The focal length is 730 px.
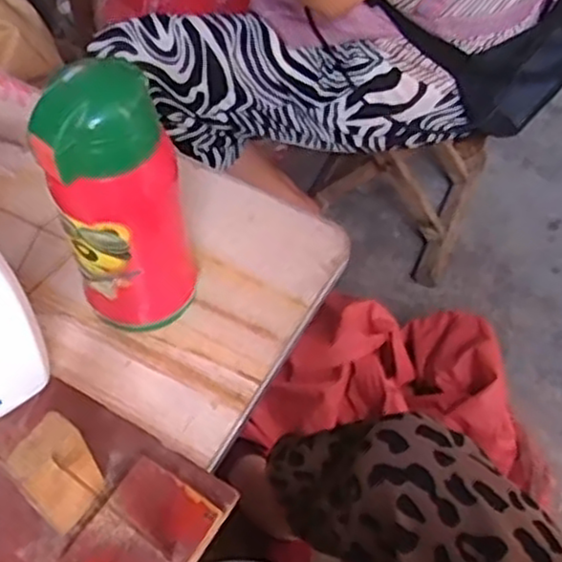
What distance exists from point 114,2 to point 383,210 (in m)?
0.56

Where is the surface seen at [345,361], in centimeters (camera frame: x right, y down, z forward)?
(8.2, 10.2, 92.8)

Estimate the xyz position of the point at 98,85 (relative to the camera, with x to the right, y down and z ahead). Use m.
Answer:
(-0.098, -0.105, 0.397)

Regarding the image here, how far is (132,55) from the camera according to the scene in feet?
2.83

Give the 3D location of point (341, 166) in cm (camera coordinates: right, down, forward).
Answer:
(10.6, -19.9, 128.0)

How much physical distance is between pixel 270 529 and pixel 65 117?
0.64m

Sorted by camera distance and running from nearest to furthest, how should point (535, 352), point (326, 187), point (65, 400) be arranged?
point (65, 400), point (535, 352), point (326, 187)

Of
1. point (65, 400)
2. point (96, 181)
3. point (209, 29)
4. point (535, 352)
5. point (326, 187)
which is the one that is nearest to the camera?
point (96, 181)

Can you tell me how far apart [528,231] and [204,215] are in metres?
0.84

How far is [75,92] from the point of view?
15.50 inches

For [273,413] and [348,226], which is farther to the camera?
[348,226]

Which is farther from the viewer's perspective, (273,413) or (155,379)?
(273,413)

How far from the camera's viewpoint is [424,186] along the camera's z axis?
1.33 meters

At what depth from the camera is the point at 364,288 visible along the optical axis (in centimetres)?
118.4

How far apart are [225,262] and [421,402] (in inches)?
17.71

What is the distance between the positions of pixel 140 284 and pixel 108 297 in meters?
0.03

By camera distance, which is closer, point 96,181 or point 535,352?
point 96,181

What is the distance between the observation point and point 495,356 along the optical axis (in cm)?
90.5

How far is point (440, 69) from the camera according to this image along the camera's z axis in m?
0.86

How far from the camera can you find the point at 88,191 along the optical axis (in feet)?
1.42

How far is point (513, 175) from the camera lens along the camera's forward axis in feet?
4.41

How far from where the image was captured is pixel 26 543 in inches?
17.58

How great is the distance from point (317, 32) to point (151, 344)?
48.3 centimetres
